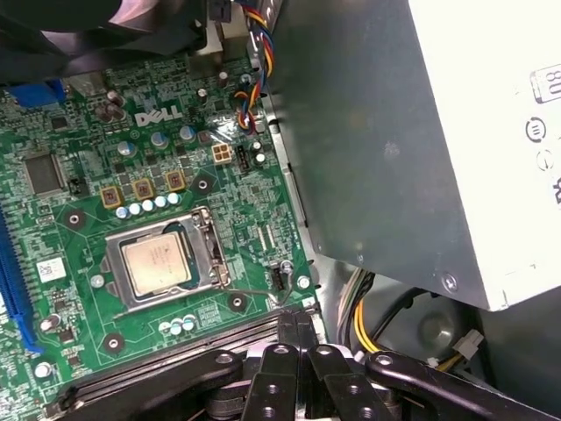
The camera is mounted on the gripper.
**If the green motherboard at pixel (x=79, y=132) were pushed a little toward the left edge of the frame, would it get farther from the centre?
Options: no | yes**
yes

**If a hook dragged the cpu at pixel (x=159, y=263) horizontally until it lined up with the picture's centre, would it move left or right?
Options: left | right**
right

